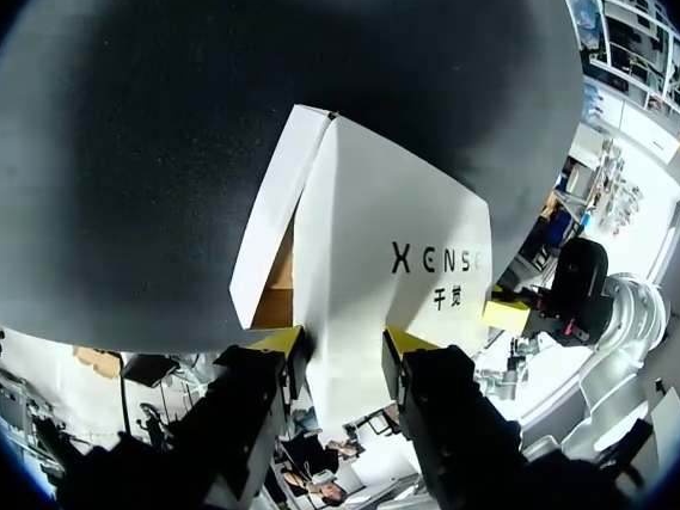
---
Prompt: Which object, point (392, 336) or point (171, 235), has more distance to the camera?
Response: Point (171, 235)

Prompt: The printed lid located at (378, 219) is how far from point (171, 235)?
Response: 126 mm

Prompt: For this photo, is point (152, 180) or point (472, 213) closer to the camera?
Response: Point (152, 180)

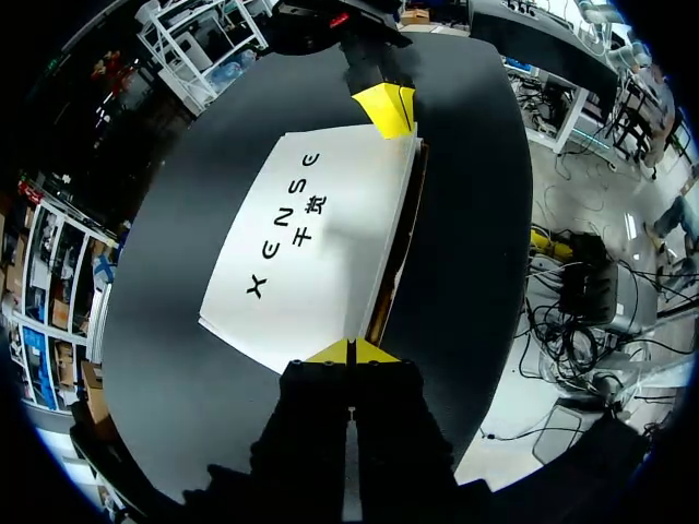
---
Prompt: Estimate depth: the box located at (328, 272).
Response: 137 mm

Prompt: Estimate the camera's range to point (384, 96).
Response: 113 mm

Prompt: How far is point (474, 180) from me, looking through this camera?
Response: 180 mm

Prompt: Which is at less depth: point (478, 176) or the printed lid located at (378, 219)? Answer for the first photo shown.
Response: The printed lid located at (378, 219)

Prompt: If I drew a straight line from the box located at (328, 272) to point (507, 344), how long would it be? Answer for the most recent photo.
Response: 140 mm

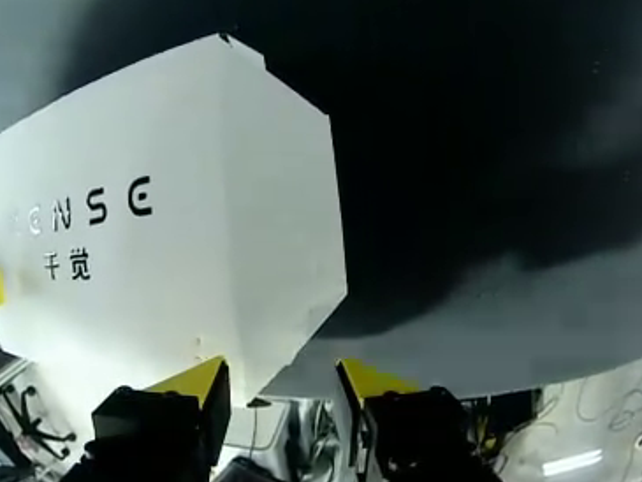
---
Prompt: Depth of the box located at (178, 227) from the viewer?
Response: 128 mm

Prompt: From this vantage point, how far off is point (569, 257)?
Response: 165 mm

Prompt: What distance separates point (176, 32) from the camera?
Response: 161 mm

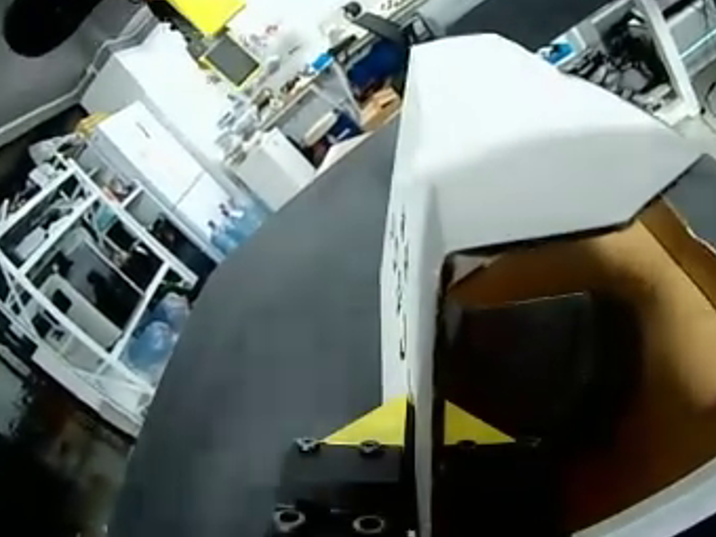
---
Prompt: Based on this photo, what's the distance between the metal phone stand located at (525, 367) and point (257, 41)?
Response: 5127 mm

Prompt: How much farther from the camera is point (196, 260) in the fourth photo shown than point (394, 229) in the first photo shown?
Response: 3834 mm

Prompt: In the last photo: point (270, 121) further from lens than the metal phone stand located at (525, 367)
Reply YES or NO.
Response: YES

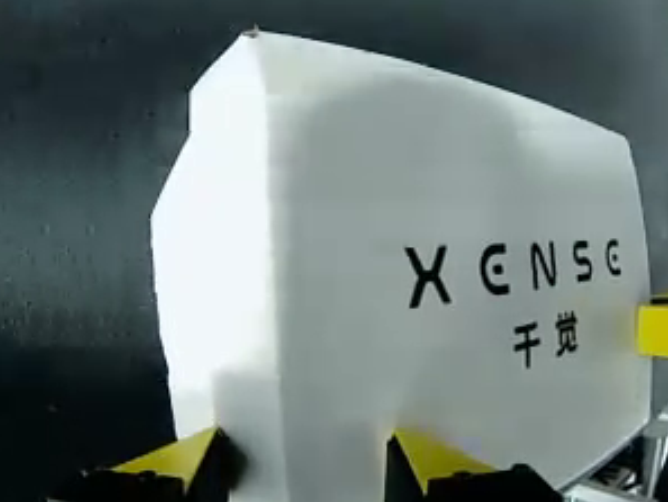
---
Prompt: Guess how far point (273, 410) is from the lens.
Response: 94 mm

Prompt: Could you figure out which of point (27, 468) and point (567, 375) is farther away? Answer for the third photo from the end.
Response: Point (27, 468)

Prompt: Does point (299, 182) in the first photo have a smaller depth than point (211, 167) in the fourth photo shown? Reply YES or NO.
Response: YES

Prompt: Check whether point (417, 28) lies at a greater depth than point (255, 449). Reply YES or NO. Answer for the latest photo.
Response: YES

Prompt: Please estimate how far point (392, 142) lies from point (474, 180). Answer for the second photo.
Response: 85 mm

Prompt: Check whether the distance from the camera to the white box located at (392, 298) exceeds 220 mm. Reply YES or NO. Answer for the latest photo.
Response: NO

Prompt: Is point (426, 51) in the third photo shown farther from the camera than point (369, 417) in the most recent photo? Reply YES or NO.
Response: YES

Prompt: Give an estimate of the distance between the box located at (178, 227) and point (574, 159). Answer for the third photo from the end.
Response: 183 mm

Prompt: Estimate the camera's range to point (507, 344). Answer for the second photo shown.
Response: 132 mm

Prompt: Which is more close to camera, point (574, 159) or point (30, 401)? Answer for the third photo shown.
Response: Point (574, 159)

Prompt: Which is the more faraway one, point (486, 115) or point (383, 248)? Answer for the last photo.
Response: Point (486, 115)

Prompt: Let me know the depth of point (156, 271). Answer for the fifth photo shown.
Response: 125 mm

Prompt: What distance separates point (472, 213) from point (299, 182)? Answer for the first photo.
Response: 156 mm

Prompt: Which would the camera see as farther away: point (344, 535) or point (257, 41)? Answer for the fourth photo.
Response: Point (257, 41)

